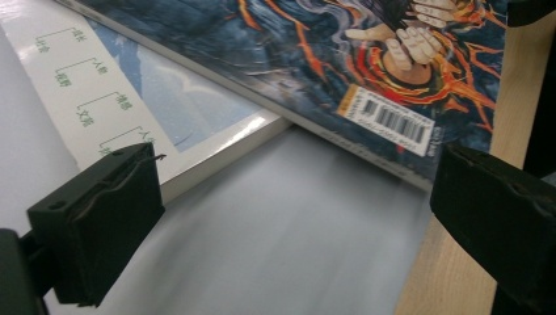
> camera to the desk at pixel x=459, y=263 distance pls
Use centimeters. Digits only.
14.0
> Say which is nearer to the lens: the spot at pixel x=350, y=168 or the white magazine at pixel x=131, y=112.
white magazine at pixel x=131, y=112
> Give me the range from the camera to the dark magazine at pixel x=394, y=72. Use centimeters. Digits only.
13.5
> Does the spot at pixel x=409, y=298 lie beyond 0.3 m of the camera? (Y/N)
N
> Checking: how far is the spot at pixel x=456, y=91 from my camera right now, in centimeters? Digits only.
12.8
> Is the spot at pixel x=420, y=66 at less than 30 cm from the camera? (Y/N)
Y
